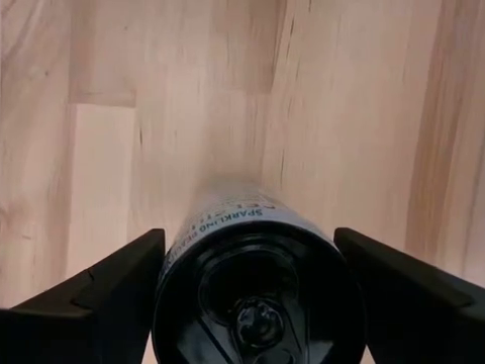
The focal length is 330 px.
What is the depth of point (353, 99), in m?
0.231
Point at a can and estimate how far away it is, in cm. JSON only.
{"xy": [260, 298], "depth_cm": 8.1}
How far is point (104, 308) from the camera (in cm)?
6.4
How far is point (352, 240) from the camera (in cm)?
9.5
